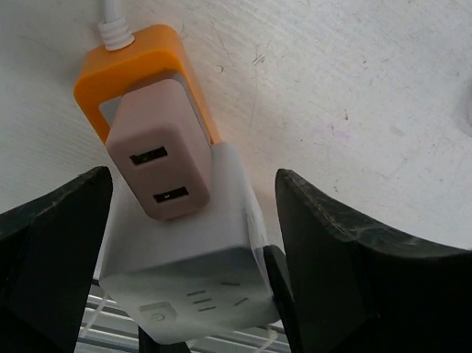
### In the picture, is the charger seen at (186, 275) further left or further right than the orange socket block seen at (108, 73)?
Right.

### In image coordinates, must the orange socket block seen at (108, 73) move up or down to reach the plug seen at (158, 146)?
Down.

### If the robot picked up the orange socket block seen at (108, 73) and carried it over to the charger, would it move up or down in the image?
Down.

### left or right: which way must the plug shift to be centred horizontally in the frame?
Right.

